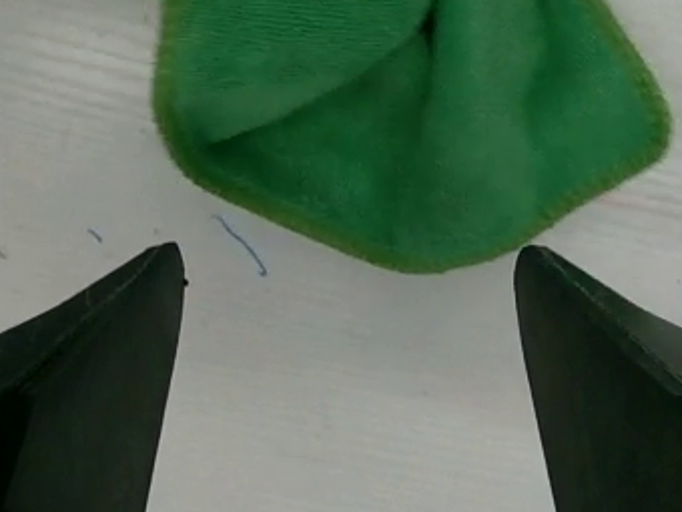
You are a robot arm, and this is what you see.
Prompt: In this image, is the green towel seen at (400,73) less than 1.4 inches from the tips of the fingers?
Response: No.

